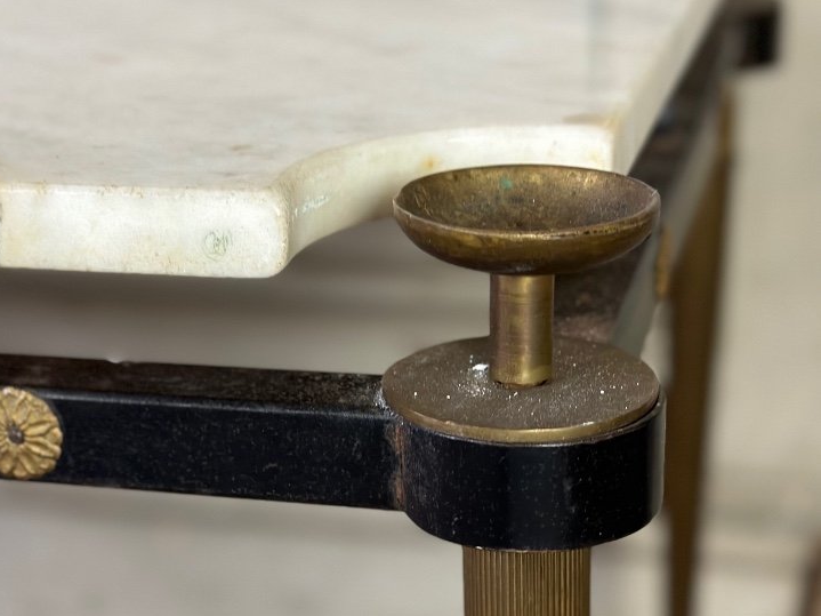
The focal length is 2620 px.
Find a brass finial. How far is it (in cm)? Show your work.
Location: (525, 241)
Opposite edges: (426, 252), (654, 222)
Size in pixels = √((654 − 426)² + (252 − 222)²) = 230 px
Physical size ≈ 4.7 cm
Depth = focal length × physical size / size in pixels = 2620 × 4.7 / 230 = 53.5 cm
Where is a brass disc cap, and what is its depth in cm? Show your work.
Location: (520, 409)
Opposite edges: (383, 391), (659, 393)
Size in pixels = √((659 − 383)² + (393 − 391)²) = 276 px
Physical size ≈ 5.7 cm
Depth = focal length × physical size / size in pixels = 2620 × 5.7 / 276 = 54.1 cm
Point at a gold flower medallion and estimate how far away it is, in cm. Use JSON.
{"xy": [17, 433], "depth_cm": 57.2}
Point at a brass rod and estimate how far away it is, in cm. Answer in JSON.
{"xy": [690, 464], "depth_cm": 105.8}
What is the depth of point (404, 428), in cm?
54.0
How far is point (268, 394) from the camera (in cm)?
55.9
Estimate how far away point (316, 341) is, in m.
1.262
